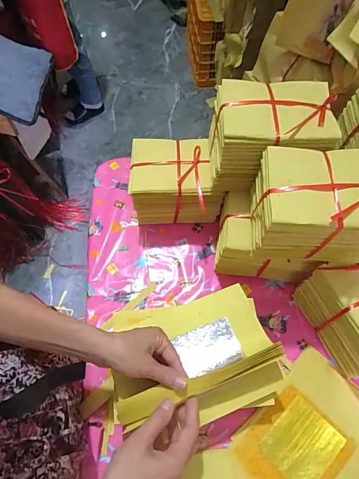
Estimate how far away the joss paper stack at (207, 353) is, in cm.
44.2
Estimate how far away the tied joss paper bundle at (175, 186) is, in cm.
61.2
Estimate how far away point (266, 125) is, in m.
0.437
